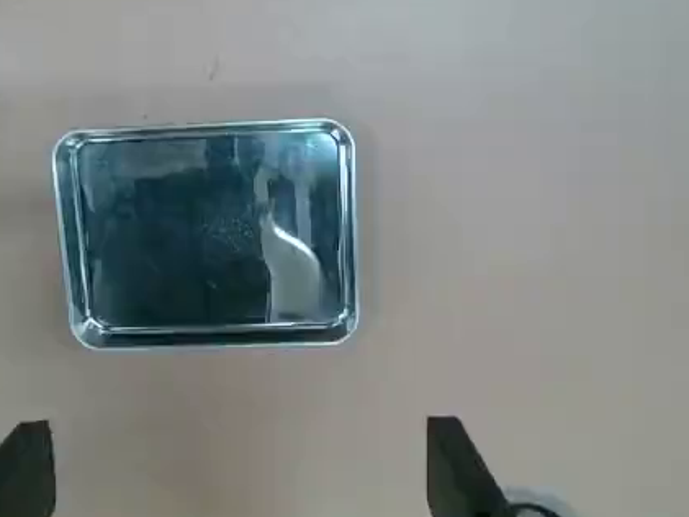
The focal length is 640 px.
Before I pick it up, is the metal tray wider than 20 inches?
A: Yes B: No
B
